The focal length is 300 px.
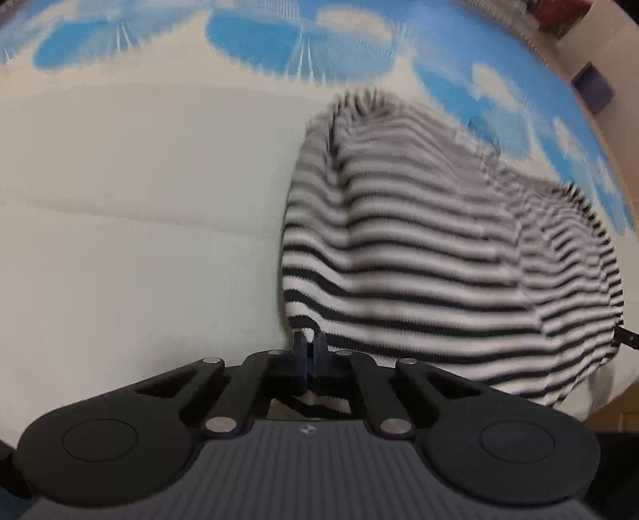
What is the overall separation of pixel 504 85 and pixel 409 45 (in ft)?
0.887

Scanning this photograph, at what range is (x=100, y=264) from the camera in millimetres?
180

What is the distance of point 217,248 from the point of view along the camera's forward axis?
20.6 cm

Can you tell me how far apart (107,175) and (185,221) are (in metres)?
0.087

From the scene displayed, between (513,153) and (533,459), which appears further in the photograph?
(513,153)

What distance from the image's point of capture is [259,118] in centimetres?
25.0

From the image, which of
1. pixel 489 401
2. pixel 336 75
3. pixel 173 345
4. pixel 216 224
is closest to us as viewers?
pixel 489 401

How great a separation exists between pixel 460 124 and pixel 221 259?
36.3 centimetres

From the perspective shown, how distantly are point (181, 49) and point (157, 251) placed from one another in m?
0.255

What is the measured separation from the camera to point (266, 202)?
8.90 inches

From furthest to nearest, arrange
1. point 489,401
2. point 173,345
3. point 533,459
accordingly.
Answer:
point 173,345 > point 489,401 > point 533,459

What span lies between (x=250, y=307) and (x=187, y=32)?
0.352 meters

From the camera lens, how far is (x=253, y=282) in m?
0.207

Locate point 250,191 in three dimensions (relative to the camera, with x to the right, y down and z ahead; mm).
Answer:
(-47, -60, 225)

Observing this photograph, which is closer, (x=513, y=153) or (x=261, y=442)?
(x=261, y=442)

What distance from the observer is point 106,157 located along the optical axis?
200 millimetres

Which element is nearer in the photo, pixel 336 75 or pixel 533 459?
pixel 533 459

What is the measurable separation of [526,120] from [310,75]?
47.5cm

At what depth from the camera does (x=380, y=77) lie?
0.326m

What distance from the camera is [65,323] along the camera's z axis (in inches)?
6.38

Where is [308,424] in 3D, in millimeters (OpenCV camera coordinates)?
(-1, 36, 63)

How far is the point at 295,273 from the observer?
18.3 centimetres

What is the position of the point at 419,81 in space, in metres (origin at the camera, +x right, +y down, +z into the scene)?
(0.158, -0.271, 0.352)
